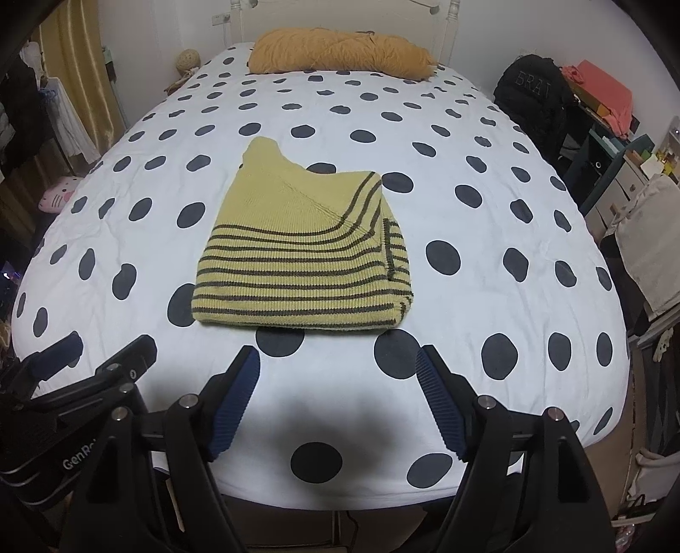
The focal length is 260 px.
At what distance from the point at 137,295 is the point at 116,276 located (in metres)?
0.080

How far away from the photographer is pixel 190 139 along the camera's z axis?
0.542m

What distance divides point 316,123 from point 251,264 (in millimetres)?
457

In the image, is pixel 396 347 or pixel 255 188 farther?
pixel 255 188

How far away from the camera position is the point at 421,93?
769mm

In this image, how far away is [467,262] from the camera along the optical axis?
1.179ft

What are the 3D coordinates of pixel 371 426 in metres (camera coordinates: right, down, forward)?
(0.038, 0.158, 0.252)

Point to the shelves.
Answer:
(612, 141)

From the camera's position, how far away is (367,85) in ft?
2.512

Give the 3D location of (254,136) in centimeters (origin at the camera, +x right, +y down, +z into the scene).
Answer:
(-19.4, -34.2, 53.0)

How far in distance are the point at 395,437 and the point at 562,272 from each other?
1.411ft

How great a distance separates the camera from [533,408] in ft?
0.825

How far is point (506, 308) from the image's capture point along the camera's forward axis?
0.321 m

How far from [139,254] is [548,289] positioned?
2.309 feet

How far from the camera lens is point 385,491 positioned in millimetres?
227

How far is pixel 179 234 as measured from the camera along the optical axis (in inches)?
14.56

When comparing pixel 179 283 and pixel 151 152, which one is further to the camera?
pixel 151 152

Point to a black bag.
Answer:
[531,102]

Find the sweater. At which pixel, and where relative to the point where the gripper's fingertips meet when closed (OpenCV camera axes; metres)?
(306,260), offset (-0.037, -0.061, 0.178)

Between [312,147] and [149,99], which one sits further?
[149,99]
